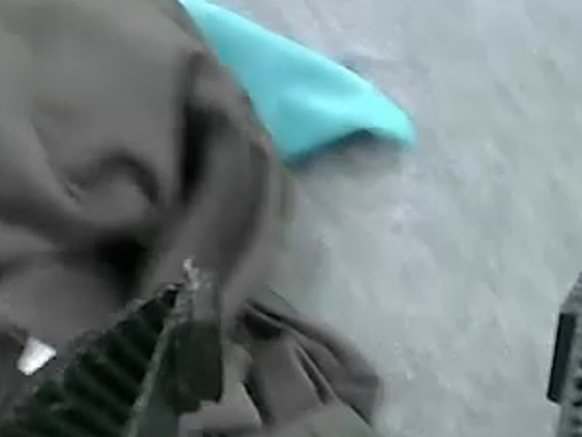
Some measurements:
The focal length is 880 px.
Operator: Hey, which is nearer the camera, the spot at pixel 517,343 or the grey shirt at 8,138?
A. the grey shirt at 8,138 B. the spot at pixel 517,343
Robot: A
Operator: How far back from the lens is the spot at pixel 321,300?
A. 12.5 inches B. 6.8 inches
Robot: A
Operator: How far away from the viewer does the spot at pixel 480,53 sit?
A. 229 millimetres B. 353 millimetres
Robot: B
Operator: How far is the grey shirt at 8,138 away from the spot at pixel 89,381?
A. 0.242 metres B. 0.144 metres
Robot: B
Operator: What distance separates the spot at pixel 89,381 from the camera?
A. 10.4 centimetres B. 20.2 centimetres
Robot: A
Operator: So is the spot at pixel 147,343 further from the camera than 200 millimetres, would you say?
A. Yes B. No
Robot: B
